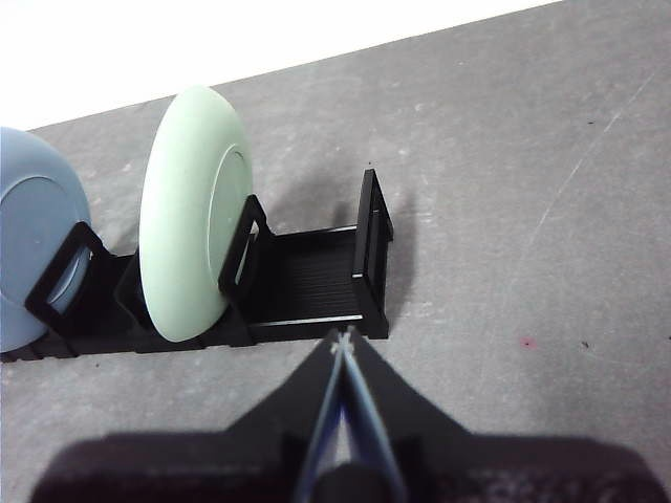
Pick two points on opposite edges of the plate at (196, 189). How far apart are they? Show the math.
Real size ≈ 18.0 cm
Edges: (167, 339), (216, 92)
Apparent size = √((216 − 167)² + (339 − 92)²) = 252 px
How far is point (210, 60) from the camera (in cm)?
77.6
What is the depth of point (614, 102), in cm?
48.0
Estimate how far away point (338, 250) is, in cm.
44.6
